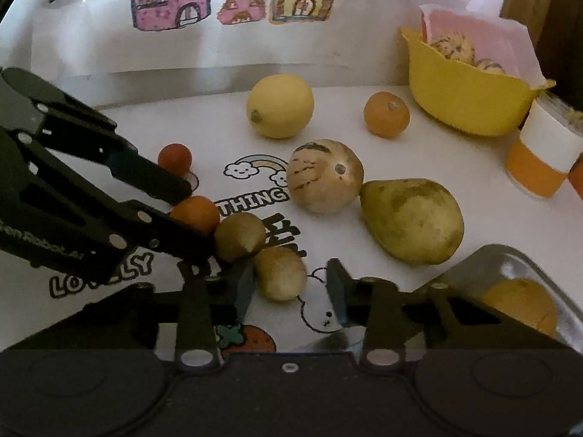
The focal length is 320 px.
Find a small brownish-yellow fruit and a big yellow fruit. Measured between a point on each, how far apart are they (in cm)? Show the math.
Small brownish-yellow fruit: at (281, 269), depth ≈ 15.0 cm
Big yellow fruit: at (281, 103), depth ≈ 24.3 cm
Gap in the image plane ≈ 10.6 cm
Depth gap = 24.3 - 15.0 = 9.3 cm
Total distance = √(gap in the image plane² + depth gap²) = √(10.6² + 9.3²) = 14.1 cm
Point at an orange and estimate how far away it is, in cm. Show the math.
Pixel: (387, 114)
Edge pixels: (365, 105), (407, 126)
Size in pixels = √((407 - 365)² + (126 - 105)²) = 47 px
Physical size ≈ 4.7 cm
Depth = focal length · physical size / size in pixels = 320 · 4.7 / 47 = 32.0 cm
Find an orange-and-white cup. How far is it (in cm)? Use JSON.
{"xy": [547, 147], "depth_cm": 24.9}
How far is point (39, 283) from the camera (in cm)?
13.1
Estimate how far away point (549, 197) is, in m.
0.287
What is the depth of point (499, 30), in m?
0.304
